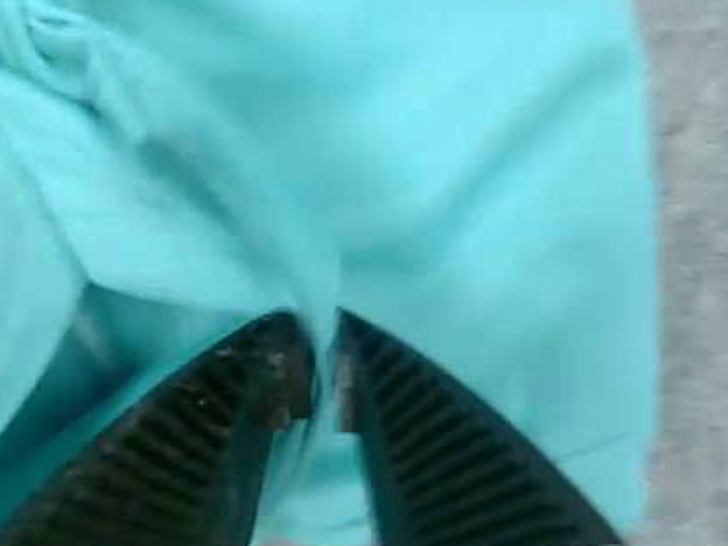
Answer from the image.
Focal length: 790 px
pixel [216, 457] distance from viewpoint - 99 mm
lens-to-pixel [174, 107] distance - 145 mm
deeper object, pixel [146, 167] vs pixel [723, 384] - pixel [723, 384]
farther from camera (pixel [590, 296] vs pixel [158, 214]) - pixel [590, 296]
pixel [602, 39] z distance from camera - 155 mm
